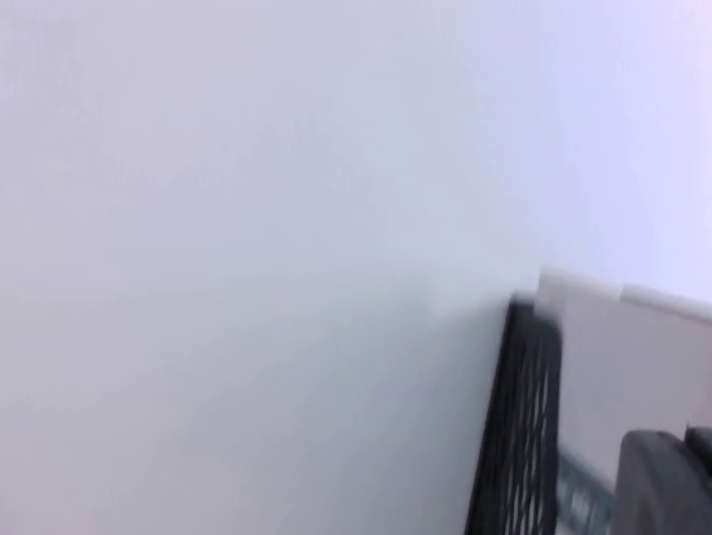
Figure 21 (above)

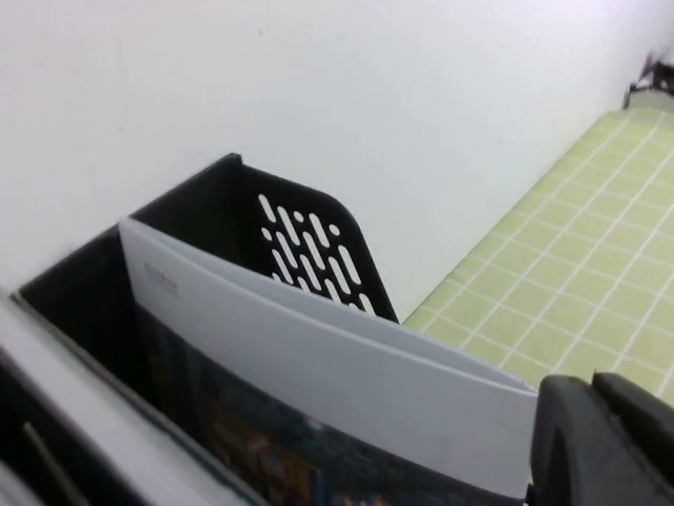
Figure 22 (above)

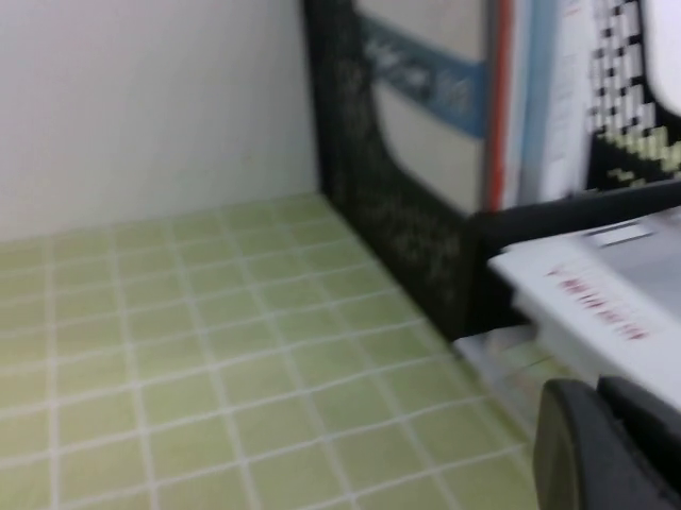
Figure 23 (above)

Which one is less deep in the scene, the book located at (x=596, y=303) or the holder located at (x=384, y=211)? book
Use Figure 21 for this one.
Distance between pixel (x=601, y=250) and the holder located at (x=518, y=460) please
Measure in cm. 19.0
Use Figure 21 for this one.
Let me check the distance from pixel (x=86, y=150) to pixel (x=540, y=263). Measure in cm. 35.0
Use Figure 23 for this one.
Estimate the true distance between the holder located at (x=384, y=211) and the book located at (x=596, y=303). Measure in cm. 21.2
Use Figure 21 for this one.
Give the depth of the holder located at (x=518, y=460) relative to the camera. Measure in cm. 55.9
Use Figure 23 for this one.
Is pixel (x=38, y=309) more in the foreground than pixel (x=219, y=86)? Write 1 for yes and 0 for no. 1
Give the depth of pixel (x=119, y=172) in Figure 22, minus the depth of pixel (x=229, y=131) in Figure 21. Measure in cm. -20.0
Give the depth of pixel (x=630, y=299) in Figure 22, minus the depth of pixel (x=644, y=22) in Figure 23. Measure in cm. 15.1
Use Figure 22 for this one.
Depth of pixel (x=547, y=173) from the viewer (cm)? 91.6
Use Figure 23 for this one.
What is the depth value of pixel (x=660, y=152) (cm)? 56.9
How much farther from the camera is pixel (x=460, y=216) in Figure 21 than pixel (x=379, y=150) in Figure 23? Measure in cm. 11.3
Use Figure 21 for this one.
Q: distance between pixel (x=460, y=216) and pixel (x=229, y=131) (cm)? 18.5
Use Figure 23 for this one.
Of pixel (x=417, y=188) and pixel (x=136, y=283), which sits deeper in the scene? pixel (x=136, y=283)
